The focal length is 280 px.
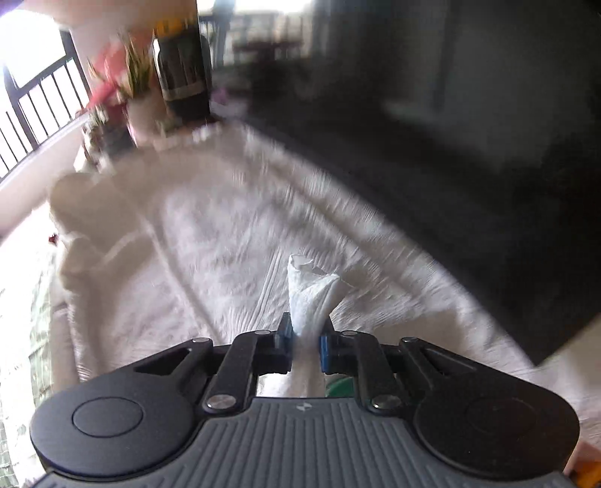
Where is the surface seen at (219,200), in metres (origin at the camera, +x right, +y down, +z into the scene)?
(-0.136, -0.087, 0.417)

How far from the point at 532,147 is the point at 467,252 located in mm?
111

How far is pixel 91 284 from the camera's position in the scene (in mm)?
371

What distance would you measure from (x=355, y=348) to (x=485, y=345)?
25.6 centimetres

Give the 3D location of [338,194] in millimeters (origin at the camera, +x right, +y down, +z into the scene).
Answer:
(43, -84, 372)

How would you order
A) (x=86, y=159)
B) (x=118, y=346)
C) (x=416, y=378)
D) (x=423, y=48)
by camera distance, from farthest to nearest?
(x=86, y=159) → (x=118, y=346) → (x=423, y=48) → (x=416, y=378)

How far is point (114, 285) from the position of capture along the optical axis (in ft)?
1.257

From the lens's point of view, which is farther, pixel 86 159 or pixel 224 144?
pixel 86 159

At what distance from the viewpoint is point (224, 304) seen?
12.60 inches

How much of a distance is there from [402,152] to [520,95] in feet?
0.420

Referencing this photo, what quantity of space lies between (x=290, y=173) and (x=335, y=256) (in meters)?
0.163

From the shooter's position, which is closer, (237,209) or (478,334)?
(478,334)

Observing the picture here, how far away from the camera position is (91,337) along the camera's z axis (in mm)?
310

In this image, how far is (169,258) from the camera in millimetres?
398

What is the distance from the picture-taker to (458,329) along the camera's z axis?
0.888 ft

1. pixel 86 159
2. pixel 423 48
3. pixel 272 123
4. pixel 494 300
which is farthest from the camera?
pixel 86 159

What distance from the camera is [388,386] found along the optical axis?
6.2cm

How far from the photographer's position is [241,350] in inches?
3.14

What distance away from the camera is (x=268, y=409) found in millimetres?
54

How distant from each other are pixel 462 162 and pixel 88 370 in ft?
1.551

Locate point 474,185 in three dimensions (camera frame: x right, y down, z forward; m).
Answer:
(0.129, -0.055, 0.183)

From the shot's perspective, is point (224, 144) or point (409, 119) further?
point (224, 144)

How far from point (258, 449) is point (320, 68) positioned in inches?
12.96
